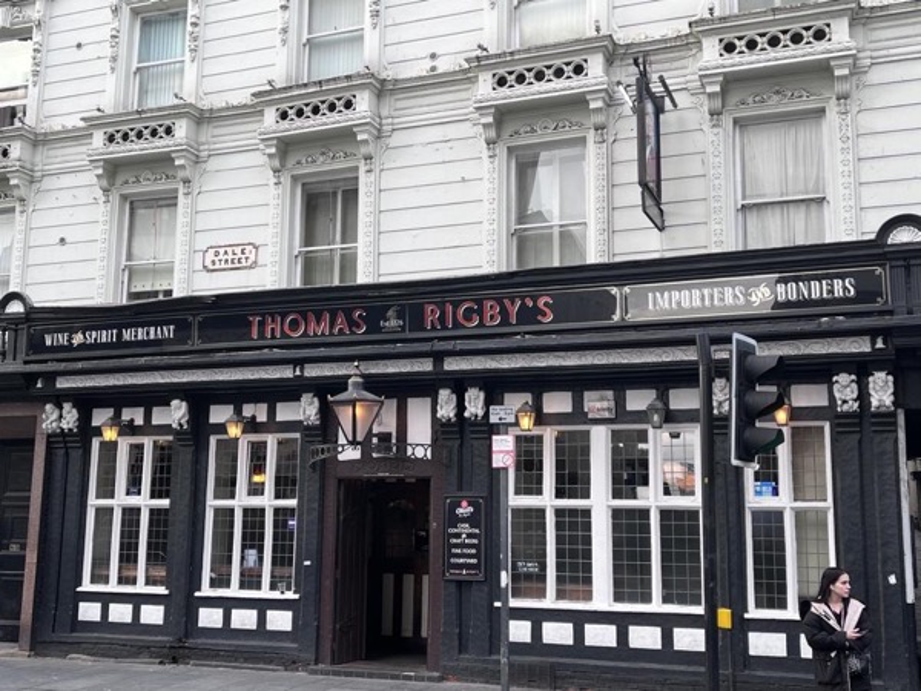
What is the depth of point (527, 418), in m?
13.23
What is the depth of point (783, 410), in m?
12.16
